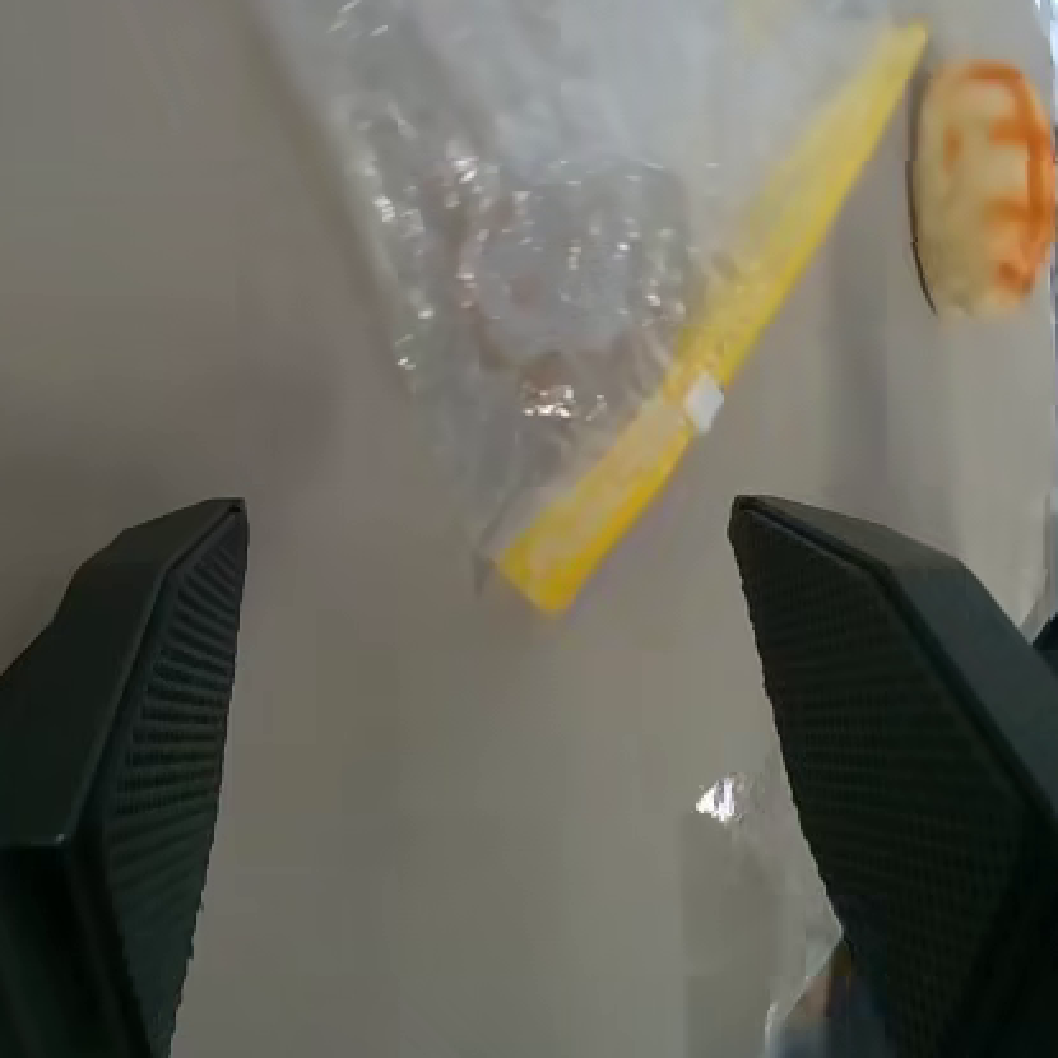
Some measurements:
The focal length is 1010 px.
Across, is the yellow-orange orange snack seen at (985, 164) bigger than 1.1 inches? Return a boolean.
true
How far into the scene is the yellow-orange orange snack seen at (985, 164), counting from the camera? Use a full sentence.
In this image, the depth of the yellow-orange orange snack seen at (985, 164) is roughly 32.9 centimeters.
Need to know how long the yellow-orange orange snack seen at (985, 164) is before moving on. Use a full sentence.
The longest side of the yellow-orange orange snack seen at (985, 164) is approximately 8.6 centimeters.
